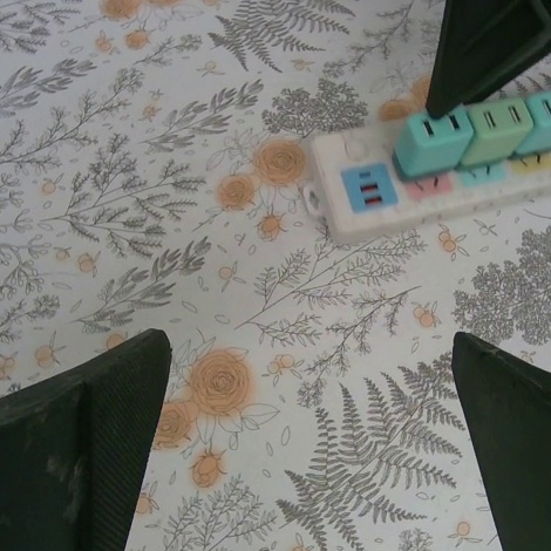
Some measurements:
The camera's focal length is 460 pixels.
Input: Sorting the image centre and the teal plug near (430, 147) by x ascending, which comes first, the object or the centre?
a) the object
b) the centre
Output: b
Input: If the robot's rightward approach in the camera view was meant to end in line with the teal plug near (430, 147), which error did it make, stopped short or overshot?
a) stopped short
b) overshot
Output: a
